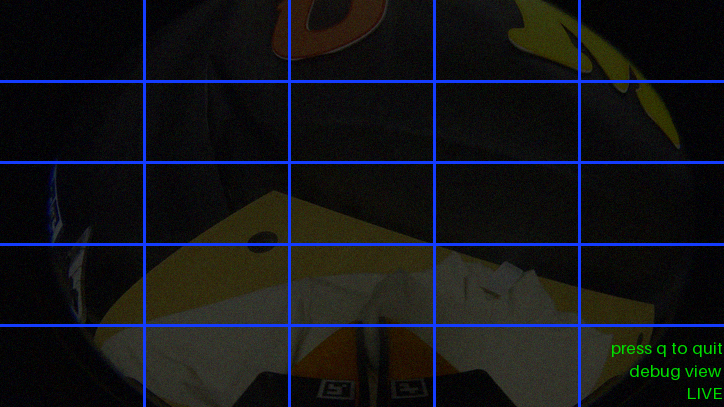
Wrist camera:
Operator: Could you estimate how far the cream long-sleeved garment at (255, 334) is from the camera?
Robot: 17 centimeters
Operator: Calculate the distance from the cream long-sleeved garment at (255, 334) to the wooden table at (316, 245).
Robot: 19 centimeters
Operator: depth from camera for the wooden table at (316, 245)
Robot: 34 centimeters
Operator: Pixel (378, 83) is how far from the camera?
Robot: 27 centimeters
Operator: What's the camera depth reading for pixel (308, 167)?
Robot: 42 centimeters
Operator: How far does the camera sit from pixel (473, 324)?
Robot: 18 centimeters
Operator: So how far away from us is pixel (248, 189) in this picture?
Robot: 60 centimeters
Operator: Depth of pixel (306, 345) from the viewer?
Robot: 17 centimeters
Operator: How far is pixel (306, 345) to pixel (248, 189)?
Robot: 56 centimeters
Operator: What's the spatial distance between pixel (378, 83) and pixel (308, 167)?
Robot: 23 centimeters
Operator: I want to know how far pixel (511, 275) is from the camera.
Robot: 25 centimeters
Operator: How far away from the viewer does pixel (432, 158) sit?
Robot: 29 centimeters
